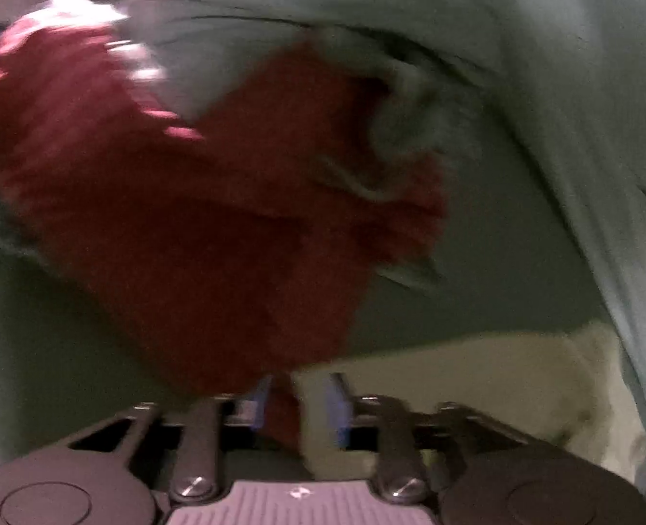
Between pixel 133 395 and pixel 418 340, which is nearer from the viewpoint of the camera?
pixel 133 395

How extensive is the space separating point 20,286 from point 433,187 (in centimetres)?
25.8

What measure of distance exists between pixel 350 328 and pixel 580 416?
313 millimetres

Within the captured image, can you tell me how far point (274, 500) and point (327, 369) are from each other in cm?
14.6

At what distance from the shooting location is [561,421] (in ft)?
0.920

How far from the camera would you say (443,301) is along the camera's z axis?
25.6 cm

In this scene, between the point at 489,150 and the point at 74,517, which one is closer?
the point at 74,517

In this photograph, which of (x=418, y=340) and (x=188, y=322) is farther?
(x=418, y=340)

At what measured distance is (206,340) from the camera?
0.170 metres

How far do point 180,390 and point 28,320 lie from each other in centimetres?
9.1

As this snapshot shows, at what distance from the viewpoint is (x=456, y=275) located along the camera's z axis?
0.270 meters

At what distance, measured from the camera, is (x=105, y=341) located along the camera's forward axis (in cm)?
15.4

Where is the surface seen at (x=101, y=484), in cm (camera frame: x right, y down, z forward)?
(-4.2, 4.2, 4.9)

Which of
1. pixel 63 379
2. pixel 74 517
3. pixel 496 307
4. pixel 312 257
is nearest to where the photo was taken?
pixel 74 517

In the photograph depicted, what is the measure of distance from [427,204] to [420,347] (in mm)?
97

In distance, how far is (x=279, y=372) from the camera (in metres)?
0.184

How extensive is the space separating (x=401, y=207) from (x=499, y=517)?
0.669ft

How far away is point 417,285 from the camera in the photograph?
0.817 ft

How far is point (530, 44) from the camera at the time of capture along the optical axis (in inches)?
14.45

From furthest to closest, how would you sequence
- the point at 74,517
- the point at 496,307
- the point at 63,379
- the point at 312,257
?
the point at 496,307 → the point at 312,257 → the point at 63,379 → the point at 74,517

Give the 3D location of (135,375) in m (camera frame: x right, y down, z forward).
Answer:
(-0.093, 0.055, 0.155)

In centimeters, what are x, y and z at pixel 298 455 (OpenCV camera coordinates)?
(-1.2, 10.5, 17.6)

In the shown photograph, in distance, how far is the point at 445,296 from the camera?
0.258 meters
